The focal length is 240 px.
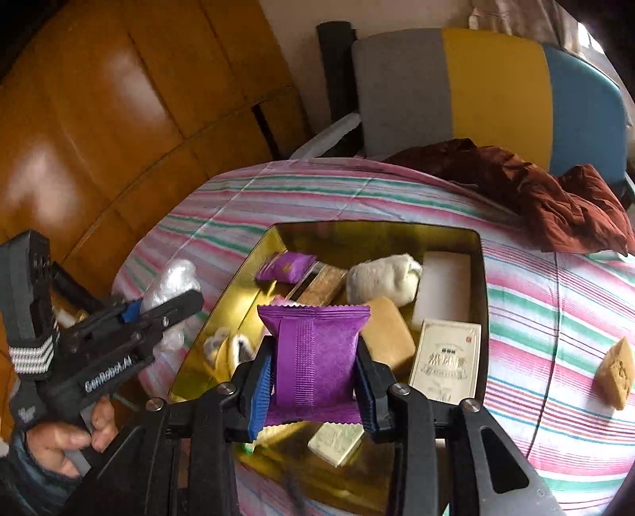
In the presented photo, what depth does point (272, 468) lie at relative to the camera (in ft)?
0.53

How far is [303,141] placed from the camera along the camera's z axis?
50.54 inches

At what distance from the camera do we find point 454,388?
139 millimetres

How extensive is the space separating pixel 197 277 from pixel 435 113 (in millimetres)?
900

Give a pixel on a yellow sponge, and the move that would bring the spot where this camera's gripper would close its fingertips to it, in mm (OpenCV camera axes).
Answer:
(387, 337), offset (59, 12, 54)

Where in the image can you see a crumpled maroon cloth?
[536,191]

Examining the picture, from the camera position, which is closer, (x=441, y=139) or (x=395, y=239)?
(x=395, y=239)

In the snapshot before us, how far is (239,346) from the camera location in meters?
0.23

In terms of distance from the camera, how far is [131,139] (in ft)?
1.95

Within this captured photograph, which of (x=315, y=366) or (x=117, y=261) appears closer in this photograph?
(x=315, y=366)

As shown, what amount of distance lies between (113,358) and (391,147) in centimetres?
103.7

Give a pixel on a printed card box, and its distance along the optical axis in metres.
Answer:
(447, 361), 0.154 metres

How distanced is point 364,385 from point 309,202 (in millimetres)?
417

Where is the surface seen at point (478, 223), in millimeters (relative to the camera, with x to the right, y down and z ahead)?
(244, -79, 291)

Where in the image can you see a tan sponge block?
(617, 373)

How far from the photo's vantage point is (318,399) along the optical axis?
0.09m

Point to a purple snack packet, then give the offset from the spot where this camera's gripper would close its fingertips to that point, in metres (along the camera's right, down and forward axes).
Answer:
[314,369], offset (0.000, 0.000, -0.037)

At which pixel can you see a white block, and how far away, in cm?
(445, 286), 22.9 cm

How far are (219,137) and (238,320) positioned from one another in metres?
0.95

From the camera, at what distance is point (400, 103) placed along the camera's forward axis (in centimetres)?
69.5

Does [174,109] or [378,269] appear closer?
[378,269]

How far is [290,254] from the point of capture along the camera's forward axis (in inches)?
13.07

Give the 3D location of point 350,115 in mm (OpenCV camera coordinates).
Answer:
(159, -665, 833)
